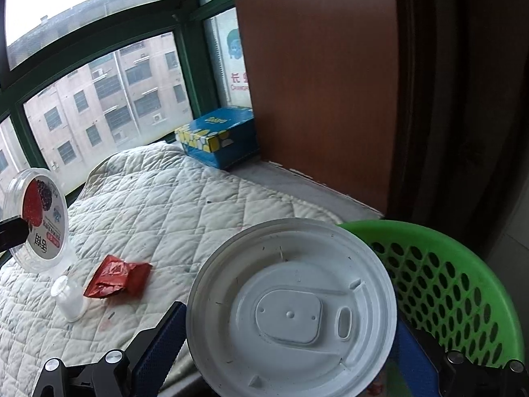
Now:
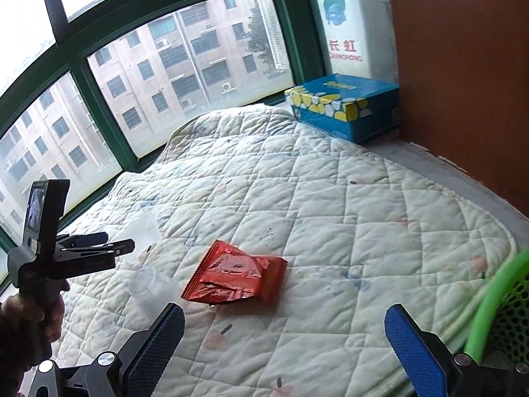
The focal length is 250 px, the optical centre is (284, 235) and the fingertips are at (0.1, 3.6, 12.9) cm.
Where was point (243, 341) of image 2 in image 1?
[120, 322]
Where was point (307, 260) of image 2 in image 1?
[164, 263]
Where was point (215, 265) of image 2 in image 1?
[105, 271]
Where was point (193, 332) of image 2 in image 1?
[93, 321]
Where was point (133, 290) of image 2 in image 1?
[58, 299]
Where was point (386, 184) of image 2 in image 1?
[234, 199]
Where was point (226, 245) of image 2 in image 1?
[113, 257]
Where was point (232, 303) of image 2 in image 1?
[112, 295]
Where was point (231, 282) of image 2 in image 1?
[112, 281]
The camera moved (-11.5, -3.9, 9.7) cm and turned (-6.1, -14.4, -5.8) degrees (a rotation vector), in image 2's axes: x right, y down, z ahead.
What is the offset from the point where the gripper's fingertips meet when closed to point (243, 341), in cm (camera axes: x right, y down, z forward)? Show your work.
In image 1: (120, 322)
Lens distortion: too large to triangulate
Estimated depth ≈ 23.0 cm
Right of the camera ≈ -4.0 cm
Down from the camera ≈ 10.4 cm
From the fingertips = (right, down, depth) - fingertips = (-4.0, 10.4, 23.0) - (0.1, 3.6, 12.9) = (-4.1, 6.8, 10.1) cm
Between the fingers? no
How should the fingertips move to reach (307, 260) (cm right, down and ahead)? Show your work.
In image 1: (164, 263)
Lens distortion: too large to triangulate
Estimated depth ≈ 27.7 cm
Right of the camera = (x - centre x) * depth / focal length = (307 - 284) * 27.7 / 250 = 2.5 cm
Down from the camera = (y - centre y) * depth / focal length = (260 - 235) * 27.7 / 250 = 2.8 cm
From the fingertips = (right, down, depth) - fingertips = (2.5, 2.8, 27.7) - (0.1, 3.6, 12.9) = (2.4, -0.8, 14.8) cm
Between the fingers? no
